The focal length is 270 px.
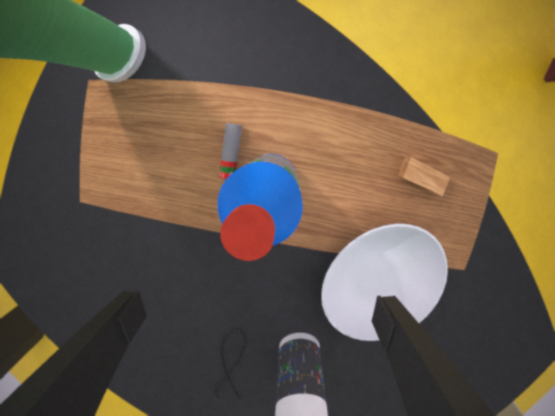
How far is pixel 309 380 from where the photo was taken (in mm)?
316

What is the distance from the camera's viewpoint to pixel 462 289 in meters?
0.389

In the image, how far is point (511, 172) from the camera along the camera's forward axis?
3.498 feet

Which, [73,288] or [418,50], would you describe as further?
[418,50]

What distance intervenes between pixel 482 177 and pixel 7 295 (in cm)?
311.3

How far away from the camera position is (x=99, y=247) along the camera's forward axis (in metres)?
0.396

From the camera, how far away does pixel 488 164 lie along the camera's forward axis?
0.333 m

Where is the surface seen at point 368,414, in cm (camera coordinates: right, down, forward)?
(21.3, 48.7, 48.1)

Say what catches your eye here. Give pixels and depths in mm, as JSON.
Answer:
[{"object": "block", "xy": [423, 175], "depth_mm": 326}, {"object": "bottle", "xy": [252, 220], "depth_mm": 145}, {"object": "battery", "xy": [230, 150], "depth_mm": 328}, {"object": "bowl", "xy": [383, 273], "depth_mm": 380}]

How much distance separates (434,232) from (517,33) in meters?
1.594

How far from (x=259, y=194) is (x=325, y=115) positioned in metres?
0.207

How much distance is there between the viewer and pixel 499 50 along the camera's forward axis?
90.7cm

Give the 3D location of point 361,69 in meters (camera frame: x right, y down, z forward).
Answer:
(0.111, -0.183, 0.314)

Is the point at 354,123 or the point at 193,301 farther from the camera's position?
the point at 193,301

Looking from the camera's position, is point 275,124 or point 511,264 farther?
point 511,264

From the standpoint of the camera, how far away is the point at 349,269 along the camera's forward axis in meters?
0.378

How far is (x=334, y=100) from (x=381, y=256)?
23.0cm

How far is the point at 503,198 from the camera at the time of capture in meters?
1.104
